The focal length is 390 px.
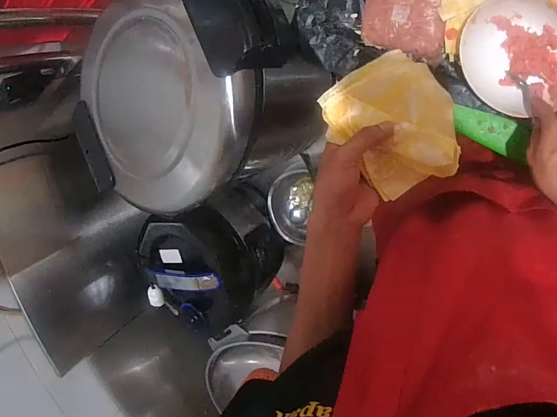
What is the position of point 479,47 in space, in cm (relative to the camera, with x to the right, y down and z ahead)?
(25.4, -21.8, 42.6)

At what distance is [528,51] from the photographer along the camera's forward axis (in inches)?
15.77

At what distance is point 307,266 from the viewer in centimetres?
40.2

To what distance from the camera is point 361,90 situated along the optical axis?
0.381 m

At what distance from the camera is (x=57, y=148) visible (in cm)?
80.8

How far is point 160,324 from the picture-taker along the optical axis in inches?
34.06

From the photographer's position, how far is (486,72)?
437 millimetres

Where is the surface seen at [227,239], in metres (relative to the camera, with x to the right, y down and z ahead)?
(-0.102, 0.060, 0.759)

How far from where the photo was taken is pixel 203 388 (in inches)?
35.92

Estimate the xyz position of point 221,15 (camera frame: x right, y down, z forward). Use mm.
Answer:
(-85, -232, 434)

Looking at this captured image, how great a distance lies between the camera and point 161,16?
479mm

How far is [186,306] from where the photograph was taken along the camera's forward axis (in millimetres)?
819
